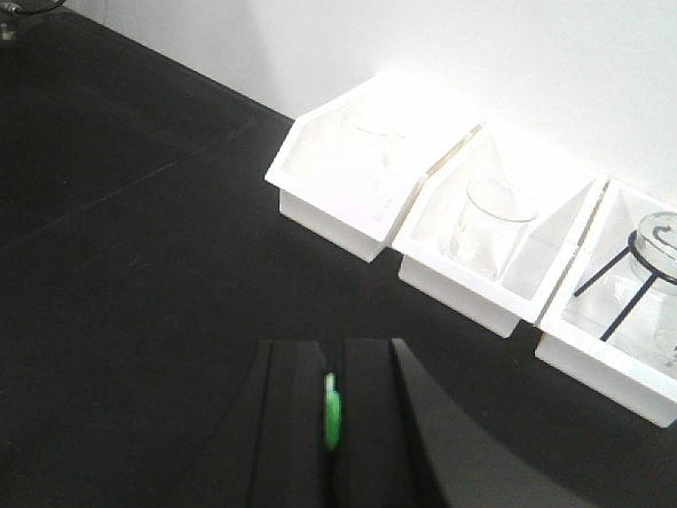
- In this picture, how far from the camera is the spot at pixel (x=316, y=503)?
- 3.0 inches
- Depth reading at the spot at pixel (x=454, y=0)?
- 25.9 inches
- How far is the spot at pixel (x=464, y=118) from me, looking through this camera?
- 28.2 inches
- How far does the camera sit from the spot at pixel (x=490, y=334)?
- 23.3 inches
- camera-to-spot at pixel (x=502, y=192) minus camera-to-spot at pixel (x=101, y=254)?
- 4.9 inches
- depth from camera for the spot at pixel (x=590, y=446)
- 20.2 inches
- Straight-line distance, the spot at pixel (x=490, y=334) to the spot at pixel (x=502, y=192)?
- 7.4 inches
